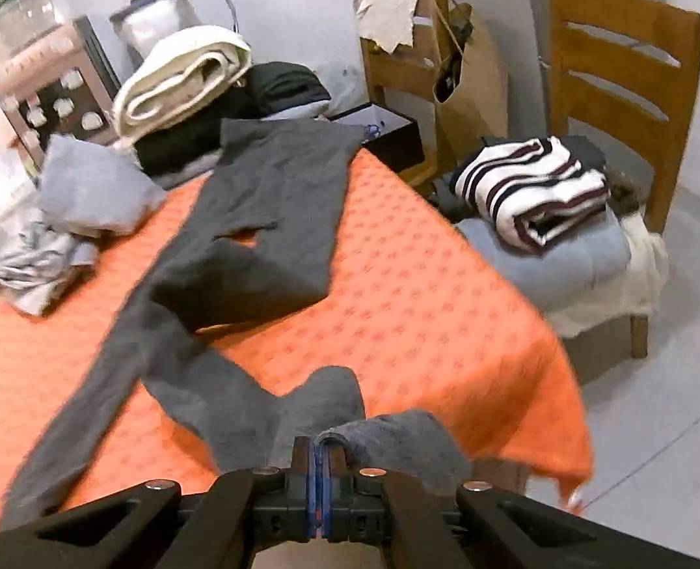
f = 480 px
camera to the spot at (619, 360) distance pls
45.7 in.
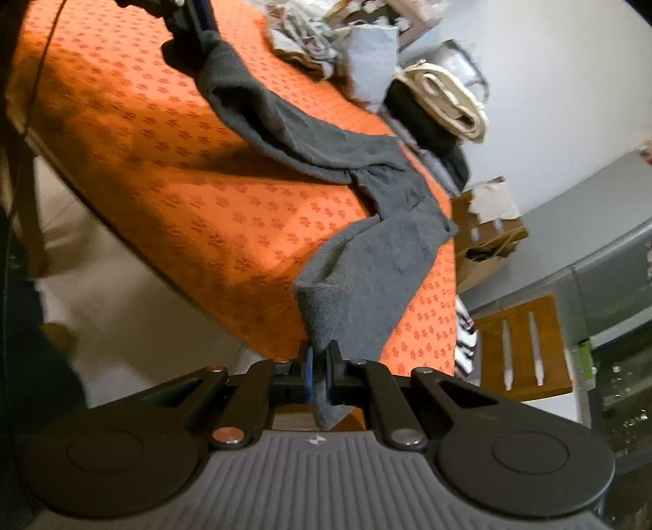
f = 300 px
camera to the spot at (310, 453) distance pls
2.0 in.
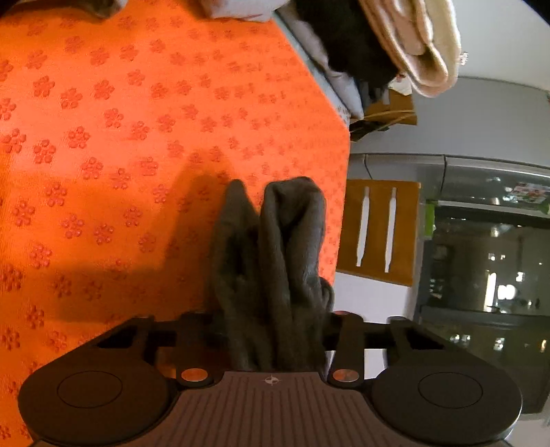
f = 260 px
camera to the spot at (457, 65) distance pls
7.9 in.
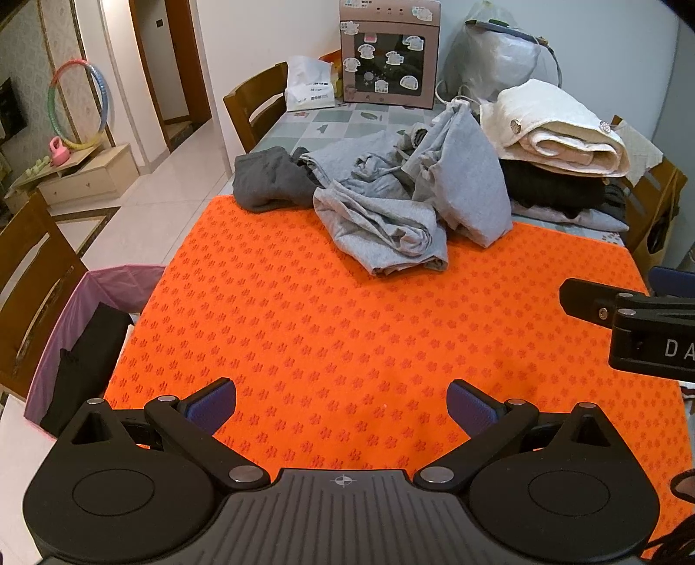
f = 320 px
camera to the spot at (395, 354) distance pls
13.5 in.
